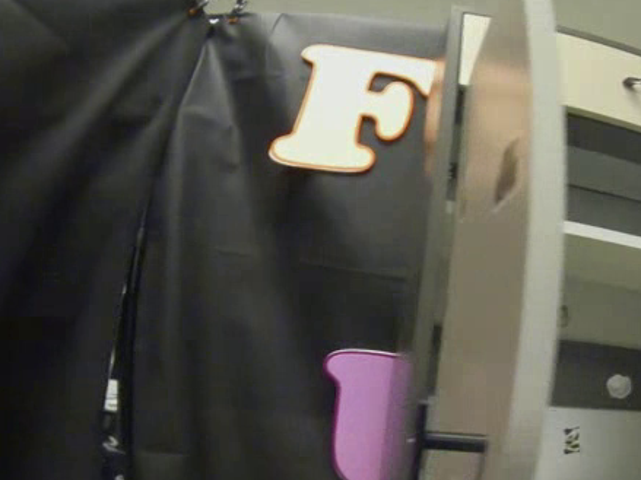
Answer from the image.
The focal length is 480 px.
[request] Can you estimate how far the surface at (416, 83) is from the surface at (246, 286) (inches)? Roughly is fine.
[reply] 20 in.
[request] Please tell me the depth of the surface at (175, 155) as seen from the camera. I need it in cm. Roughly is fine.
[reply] 79 cm.
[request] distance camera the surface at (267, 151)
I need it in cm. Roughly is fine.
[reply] 82 cm.
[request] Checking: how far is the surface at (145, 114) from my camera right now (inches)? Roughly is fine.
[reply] 29 in.
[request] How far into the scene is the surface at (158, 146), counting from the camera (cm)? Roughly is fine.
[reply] 76 cm.
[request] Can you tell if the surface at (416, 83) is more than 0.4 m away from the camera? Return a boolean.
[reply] True
